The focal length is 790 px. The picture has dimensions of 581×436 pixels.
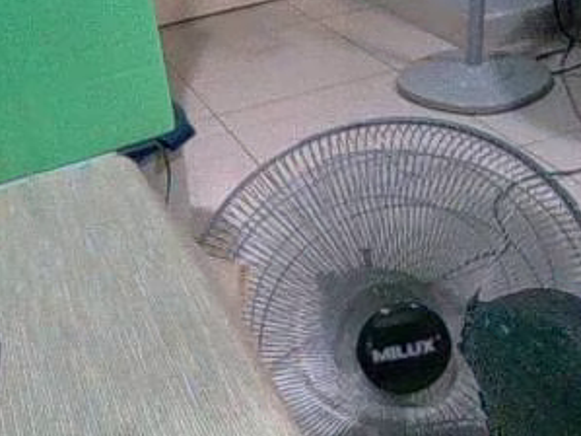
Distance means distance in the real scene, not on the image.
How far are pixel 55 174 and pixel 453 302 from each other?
1.629 ft

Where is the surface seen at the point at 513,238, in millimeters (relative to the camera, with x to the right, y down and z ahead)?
(222, 22, 833)

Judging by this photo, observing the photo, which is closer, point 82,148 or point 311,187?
point 82,148

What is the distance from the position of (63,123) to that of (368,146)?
465mm

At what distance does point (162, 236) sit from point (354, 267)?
52.5 cm

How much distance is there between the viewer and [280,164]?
820 mm

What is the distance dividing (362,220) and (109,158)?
47.2 centimetres

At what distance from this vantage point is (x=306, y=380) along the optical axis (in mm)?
811

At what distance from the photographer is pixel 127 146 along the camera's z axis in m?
0.435

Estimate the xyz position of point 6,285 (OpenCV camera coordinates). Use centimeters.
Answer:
(-12.2, 2.9, 32.7)

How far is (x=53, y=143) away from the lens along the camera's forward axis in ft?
1.354

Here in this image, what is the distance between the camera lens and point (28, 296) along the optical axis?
31.8cm

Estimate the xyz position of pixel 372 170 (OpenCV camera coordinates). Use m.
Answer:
(0.083, -0.048, 0.842)

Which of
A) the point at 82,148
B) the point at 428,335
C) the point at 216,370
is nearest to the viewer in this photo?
the point at 216,370

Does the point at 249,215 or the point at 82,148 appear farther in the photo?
the point at 249,215

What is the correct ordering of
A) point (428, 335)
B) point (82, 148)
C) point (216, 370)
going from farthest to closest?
1. point (428, 335)
2. point (82, 148)
3. point (216, 370)

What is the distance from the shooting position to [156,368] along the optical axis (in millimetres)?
276

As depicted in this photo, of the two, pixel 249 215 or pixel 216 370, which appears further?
pixel 249 215

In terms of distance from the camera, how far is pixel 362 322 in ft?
2.596

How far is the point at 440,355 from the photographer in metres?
0.778

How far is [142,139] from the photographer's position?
43.5 cm

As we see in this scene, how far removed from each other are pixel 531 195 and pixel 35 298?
613mm

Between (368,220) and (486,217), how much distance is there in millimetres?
118
